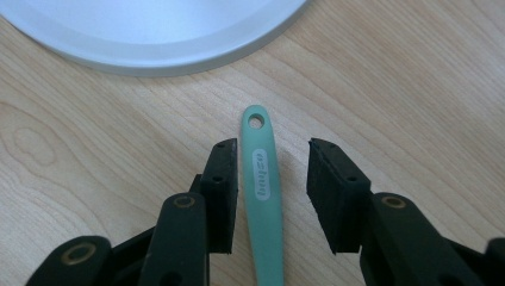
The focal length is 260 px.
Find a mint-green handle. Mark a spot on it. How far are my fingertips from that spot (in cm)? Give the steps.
Where the fingertips would meet: pixel (272, 157), depth ≈ 11.2 cm
Mint-green handle: pixel (260, 169), depth ≈ 12.6 cm
Ahead = object depth - fingertip depth = 12.6 - 11.2 = 1.4 cm
Right of the fingertips ≈ -0.5 cm
Down from the fingertips ≈ 0.7 cm
Distance = √(ahead² + right² + down²) = √(1.4² + (-0.5)² + 0.7²) = 1.6 cm
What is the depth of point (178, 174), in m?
0.132
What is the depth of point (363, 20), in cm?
14.4
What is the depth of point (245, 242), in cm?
13.0
